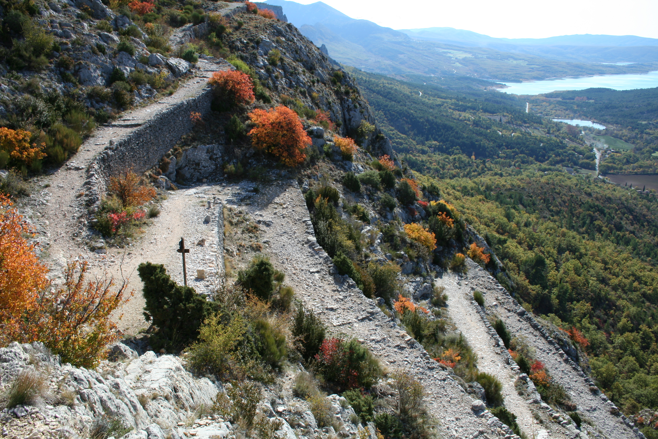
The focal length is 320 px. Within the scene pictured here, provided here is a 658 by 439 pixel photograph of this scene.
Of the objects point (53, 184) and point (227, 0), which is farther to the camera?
point (227, 0)

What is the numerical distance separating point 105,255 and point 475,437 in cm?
1015

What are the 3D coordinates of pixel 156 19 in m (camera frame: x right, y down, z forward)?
(-12.60, -14.62, 23.62)

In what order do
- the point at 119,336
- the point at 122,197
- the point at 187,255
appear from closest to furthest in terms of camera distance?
1. the point at 119,336
2. the point at 187,255
3. the point at 122,197

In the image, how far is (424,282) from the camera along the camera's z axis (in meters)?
15.9

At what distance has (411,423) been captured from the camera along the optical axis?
7.21m

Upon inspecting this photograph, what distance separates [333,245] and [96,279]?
298 inches

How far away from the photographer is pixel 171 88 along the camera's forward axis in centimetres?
1734

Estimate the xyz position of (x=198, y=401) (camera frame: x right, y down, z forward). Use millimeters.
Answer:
(-2029, 2828, 5023)

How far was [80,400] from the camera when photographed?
140 inches

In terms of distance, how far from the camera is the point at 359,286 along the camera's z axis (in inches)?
437

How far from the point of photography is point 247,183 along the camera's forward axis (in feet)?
49.6

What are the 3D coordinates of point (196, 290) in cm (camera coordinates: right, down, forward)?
(-329, 177, 805)

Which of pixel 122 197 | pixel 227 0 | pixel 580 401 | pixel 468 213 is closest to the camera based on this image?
pixel 122 197

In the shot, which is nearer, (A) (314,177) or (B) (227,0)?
(A) (314,177)

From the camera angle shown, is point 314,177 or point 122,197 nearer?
point 122,197

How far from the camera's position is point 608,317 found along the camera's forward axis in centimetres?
5469

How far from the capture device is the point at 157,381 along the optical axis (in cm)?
485

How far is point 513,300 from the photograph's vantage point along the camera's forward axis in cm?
1808

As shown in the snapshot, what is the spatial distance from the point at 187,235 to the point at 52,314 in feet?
17.8

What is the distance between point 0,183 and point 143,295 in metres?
6.30

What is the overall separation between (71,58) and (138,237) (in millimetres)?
9743

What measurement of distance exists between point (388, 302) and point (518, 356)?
7.14m
